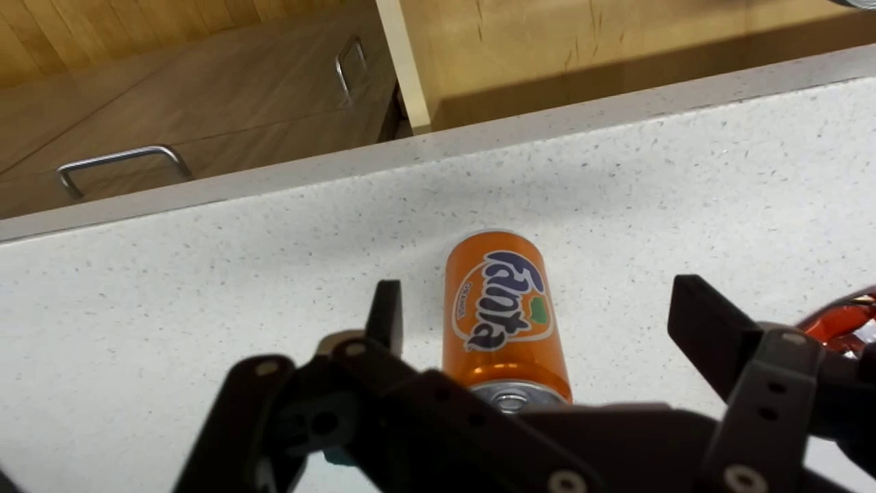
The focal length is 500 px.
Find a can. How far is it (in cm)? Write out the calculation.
Location: (496, 302)
Endpoints: (443, 335), (554, 311)
Span in the image = √((554 − 443)² + (335 − 311)²) = 114 px
True span ≈ 5.4 cm
Depth = focal length × true span ÷ span in the image = 500 × 5.4 ÷ 114 = 23.7 cm
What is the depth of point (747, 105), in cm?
23.2
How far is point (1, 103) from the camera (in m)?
0.899
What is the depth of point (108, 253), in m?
0.298
